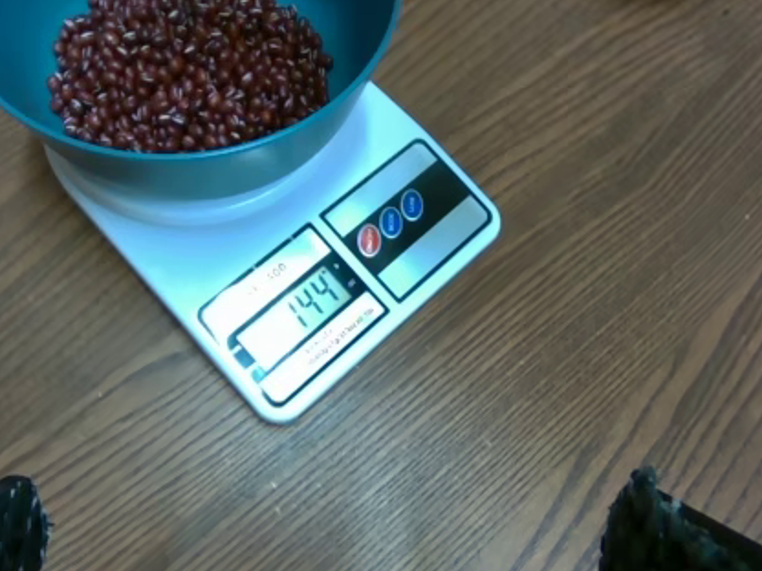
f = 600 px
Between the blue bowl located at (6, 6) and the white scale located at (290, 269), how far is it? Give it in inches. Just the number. 6.2
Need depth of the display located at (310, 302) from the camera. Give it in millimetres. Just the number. 268
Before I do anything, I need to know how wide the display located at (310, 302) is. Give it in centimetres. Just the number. 2.1
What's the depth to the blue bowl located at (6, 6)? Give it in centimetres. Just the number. 24.0
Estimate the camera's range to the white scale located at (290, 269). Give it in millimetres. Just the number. 270
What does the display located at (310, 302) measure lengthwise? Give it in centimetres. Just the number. 5.1
